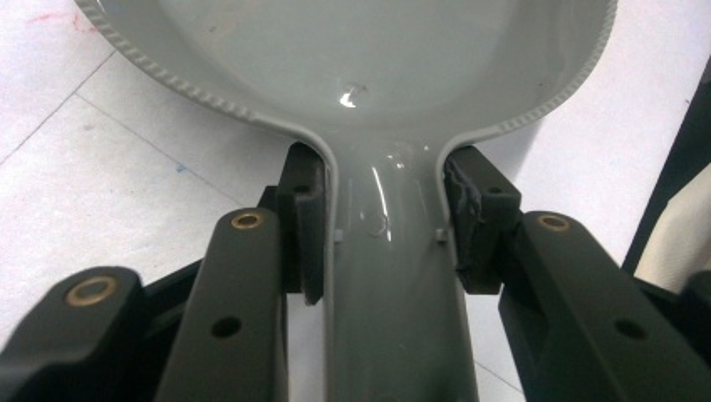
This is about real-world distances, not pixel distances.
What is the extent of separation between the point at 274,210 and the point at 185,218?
0.047 metres

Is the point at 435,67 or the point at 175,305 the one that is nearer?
the point at 175,305

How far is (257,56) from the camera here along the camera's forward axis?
0.123 m

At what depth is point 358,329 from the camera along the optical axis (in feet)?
0.279

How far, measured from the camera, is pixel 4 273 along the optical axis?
0.105 meters

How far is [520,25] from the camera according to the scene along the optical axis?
0.140 m

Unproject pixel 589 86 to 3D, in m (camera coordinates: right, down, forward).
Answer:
(0.102, -0.050, 0.157)

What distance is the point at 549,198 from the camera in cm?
14.3

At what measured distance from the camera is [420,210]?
9.5cm

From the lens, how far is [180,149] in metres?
0.122

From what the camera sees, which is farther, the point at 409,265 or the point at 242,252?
the point at 409,265

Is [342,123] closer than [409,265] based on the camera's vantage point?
No

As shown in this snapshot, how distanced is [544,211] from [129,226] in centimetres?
11.9

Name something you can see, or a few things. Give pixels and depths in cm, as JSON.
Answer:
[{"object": "pan", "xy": [378, 59], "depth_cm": 13.2}]

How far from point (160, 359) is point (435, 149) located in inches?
3.15

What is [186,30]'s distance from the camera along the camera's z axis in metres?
0.117

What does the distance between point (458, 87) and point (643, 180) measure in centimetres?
9.2

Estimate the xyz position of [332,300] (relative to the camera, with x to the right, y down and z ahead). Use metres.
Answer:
(-0.005, 0.024, 0.087)
